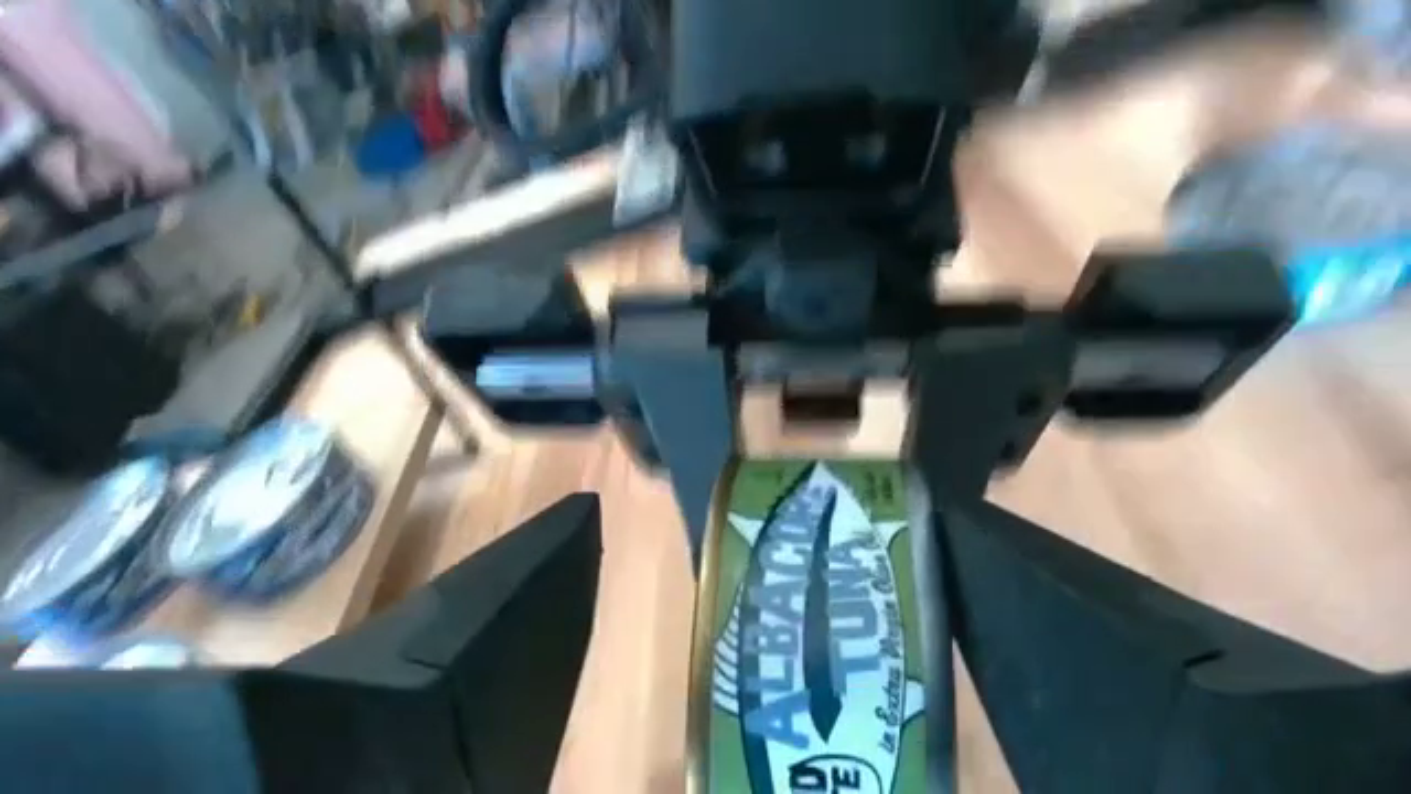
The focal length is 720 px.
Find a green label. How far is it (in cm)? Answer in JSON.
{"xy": [816, 631], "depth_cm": 9.7}
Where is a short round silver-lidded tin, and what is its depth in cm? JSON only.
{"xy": [267, 519], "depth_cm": 29.3}
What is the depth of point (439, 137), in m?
3.790
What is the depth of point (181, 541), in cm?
30.5
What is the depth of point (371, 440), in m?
0.375
